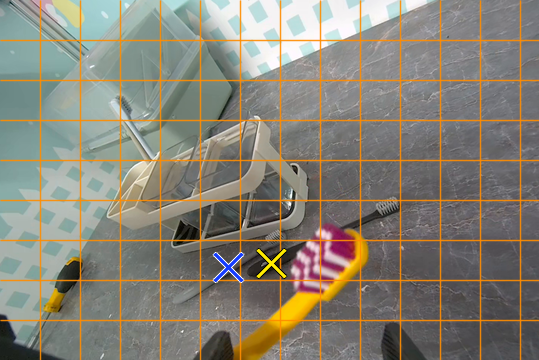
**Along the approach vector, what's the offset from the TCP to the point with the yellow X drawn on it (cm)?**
16.9 cm

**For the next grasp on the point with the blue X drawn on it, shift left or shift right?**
left

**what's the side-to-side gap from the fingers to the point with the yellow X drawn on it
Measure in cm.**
left 3.7 cm

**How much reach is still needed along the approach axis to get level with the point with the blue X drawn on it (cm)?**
19.6 cm

